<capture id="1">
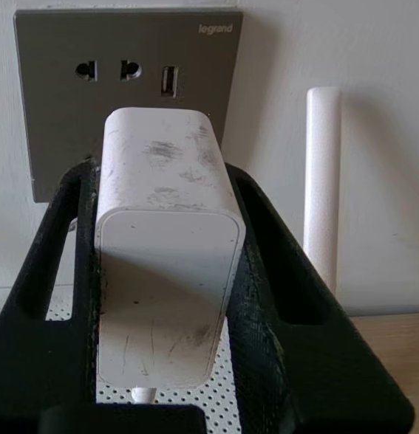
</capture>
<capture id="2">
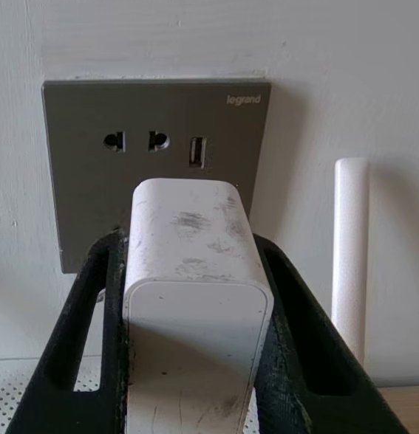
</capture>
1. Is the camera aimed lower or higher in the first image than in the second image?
Lower.
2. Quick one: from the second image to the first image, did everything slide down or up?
Up.
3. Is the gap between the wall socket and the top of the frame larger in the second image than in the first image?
Yes.
